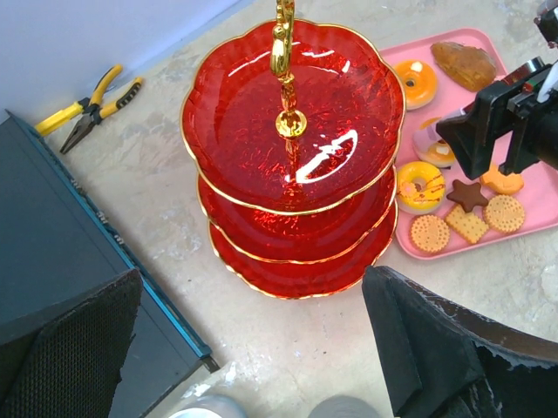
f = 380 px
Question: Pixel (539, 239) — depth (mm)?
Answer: 460 mm, roughly.

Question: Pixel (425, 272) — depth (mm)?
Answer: 462 mm, roughly.

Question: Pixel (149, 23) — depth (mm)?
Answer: 566 mm, roughly.

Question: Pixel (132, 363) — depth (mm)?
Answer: 421 mm, roughly.

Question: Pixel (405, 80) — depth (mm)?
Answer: 505 mm, roughly.

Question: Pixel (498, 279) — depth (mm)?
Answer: 451 mm, roughly.

